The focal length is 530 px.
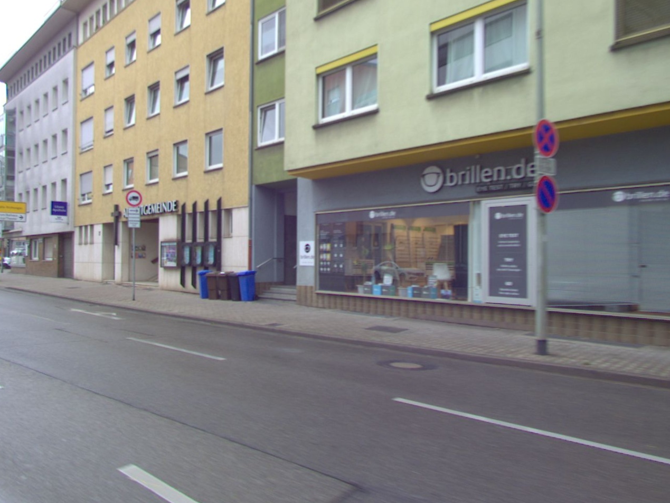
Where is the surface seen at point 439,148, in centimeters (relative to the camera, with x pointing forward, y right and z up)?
(1136, 220, 214)

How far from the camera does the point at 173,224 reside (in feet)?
69.5

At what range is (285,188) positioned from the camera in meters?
17.3

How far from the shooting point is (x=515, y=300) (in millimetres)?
11043

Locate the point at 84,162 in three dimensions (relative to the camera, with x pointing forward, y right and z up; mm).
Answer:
(28530, -14037, 4845)

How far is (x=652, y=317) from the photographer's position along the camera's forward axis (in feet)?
30.6

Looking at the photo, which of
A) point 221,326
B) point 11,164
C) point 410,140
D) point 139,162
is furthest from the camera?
point 11,164

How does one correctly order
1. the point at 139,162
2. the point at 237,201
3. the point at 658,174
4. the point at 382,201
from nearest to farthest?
the point at 658,174
the point at 382,201
the point at 237,201
the point at 139,162

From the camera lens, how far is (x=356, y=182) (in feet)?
46.6

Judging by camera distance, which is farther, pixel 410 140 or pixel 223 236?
pixel 223 236

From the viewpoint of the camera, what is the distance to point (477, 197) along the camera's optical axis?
38.2ft

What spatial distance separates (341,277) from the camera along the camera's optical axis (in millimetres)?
14447

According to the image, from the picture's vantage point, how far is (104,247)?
26672mm

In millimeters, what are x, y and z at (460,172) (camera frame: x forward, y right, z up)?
(12034, 2796, 1723)

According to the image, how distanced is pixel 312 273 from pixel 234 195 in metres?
4.68

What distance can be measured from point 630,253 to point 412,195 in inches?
191

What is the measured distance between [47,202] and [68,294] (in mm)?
13424

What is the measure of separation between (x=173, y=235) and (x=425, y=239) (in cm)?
1010

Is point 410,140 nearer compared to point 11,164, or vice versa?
point 410,140

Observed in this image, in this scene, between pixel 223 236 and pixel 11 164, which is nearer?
pixel 223 236

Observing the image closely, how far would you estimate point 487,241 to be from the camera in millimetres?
11492

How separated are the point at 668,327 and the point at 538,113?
4223 mm

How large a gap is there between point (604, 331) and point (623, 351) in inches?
40.6
